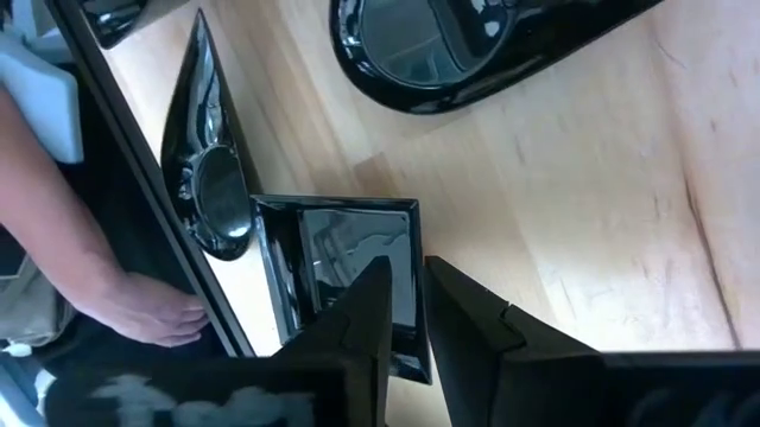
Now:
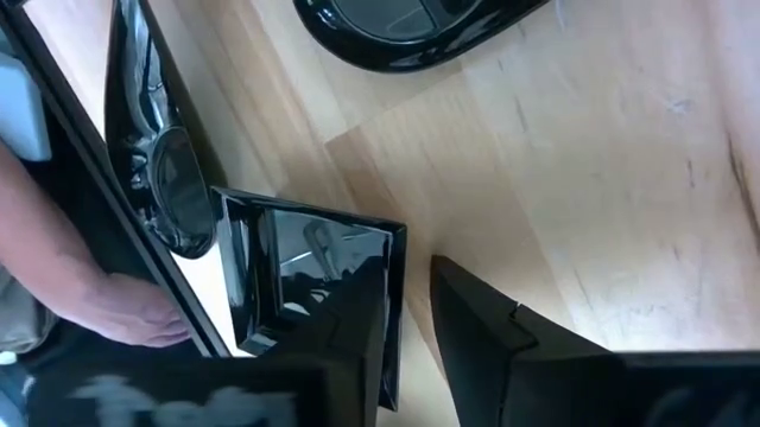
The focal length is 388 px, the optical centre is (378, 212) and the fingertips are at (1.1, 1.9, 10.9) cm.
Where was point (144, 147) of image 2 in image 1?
[192, 161]
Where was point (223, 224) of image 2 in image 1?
[259, 227]
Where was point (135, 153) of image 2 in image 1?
[185, 166]
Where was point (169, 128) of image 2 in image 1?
[216, 146]
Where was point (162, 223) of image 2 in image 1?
[201, 229]
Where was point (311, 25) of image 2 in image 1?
[348, 69]
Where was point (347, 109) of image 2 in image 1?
[374, 139]
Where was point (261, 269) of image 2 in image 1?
[296, 270]
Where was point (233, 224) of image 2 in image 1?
[268, 227]
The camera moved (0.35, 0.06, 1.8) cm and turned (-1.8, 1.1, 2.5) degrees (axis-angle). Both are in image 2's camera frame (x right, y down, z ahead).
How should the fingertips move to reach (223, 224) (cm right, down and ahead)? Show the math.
Match in image 1: (259, 227)
Lens distortion: small
Corrected for the turn = (259, 227) rotated by (1.8, -1.1, -2.5) degrees = (251, 220)
Parallax in x = 251 - 223 = 28 px
Pixels from centre = 251 - 378 = -127 px
Depth = (focal length * move right - pixels from centre * move ahead) / parallax = (388 * 0.35 - (-127) * 1.8) / 28 = (135.8 - (-228.6)) / 28 = 364.4 / 28 = 13.0 cm
Right of the camera = (x - centre x) * depth / focal length = (223 - 378) * 13.0 / 388 = -5.2 cm
Down from the camera = (y - centre y) * depth / focal length = (224 - 212) * 13.0 / 388 = 0.4 cm
Offset = (right, down, depth) - fingertips = (-5.2, 0.4, 13.0) - (1.1, 1.9, 10.9) = (-6.3, -1.5, 2.1) cm
If I closed now, would that point be between the fingertips? no
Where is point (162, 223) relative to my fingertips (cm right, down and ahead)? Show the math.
Match in image 1: (201, 229)
Lens distortion: small
Corrected for the turn = (201, 229) rotated by (1.8, -1.1, -2.5) degrees = (193, 225)
Parallax in x = 193 - 162 = 31 px
Pixels from centre = 193 - 378 = -185 px
Depth = (focal length * move right - pixels from centre * move ahead) / parallax = (388 * 0.35 - (-185) * 1.8) / 31 = (135.8 - (-333)) / 31 = 468.8 / 31 = 15.1 cm
Right of the camera = (x - centre x) * depth / focal length = (162 - 378) * 15.1 / 388 = -8.4 cm
Down from the camera = (y - centre y) * depth / focal length = (223 - 212) * 15.1 / 388 = 0.4 cm
Offset = (right, down, depth) - fingertips = (-8.4, 0.4, 15.1) - (1.1, 1.9, 10.9) = (-9.5, -1.5, 4.2) cm
If I closed now, would that point be between the fingertips? no
